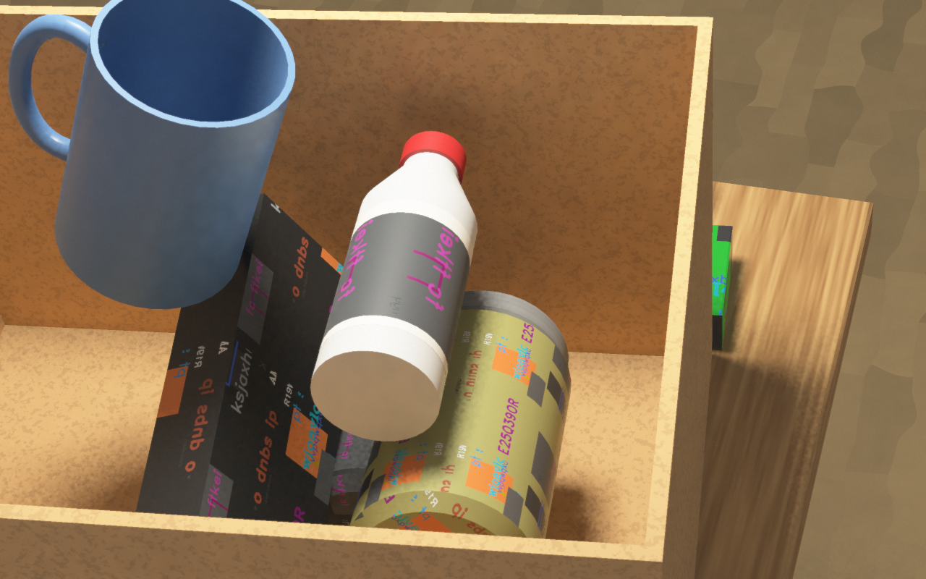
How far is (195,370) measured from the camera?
2.696ft

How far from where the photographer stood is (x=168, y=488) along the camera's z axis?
2.599 feet

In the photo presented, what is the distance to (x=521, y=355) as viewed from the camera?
0.827 m

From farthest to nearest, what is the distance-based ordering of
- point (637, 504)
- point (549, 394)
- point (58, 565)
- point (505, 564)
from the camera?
point (637, 504) → point (549, 394) → point (58, 565) → point (505, 564)

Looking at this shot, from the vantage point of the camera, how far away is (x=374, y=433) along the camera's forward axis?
77.3 cm

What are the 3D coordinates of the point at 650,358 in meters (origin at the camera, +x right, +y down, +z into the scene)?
(0.099, 0.036, 0.981)

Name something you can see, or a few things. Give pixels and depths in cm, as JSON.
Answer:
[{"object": "box", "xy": [249, 389], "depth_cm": 82.2}, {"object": "bottle", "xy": [399, 297], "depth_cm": 76.1}]

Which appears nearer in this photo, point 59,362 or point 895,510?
point 59,362

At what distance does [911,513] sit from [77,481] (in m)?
1.034

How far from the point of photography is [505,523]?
757 millimetres

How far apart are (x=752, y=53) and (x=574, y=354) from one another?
54.01 inches

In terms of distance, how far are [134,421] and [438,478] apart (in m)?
0.277

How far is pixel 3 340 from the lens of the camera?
1.035 m

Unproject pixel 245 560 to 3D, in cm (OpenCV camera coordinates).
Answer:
(-7.7, 9.6, 65.8)

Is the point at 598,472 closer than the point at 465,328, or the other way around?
the point at 465,328

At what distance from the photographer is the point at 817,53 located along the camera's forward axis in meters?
2.276

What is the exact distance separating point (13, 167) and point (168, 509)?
0.252m

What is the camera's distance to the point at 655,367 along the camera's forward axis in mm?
976
